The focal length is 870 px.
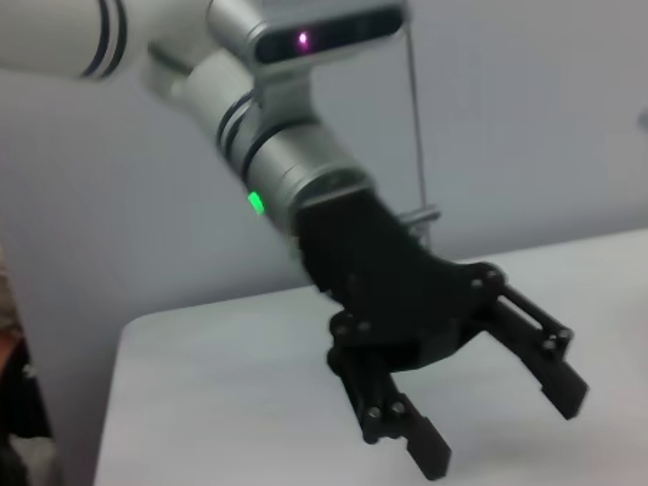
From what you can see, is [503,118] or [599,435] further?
[503,118]

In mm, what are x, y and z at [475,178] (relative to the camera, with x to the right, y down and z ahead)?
(140, -60, 813)

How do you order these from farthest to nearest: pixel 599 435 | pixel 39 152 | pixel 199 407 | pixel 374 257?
pixel 39 152 > pixel 199 407 > pixel 599 435 > pixel 374 257

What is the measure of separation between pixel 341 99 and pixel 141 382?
0.973ft

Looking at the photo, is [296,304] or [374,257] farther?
[296,304]

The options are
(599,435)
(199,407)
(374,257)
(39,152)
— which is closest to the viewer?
(374,257)

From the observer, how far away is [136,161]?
2.461 feet

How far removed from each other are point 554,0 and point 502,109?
10.2 cm

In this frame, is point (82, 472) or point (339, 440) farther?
point (82, 472)

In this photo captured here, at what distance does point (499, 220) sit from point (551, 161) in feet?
0.23

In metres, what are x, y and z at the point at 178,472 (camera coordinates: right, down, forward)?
(-0.093, 0.146, 0.556)

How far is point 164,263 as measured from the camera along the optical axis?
787mm

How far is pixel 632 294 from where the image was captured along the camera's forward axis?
709 millimetres

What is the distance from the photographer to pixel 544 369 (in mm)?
469

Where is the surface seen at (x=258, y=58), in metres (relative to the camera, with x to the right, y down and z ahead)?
(-0.033, -0.095, 0.443)

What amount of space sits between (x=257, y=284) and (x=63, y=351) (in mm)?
188

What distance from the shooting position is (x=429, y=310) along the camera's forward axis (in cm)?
43.6

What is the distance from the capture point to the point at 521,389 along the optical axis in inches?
23.51

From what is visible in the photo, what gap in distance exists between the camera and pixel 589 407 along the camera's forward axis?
0.57 meters

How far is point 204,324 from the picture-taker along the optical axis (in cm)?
75.5

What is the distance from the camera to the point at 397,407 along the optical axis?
17.16 inches

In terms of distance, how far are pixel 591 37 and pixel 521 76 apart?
0.07 meters
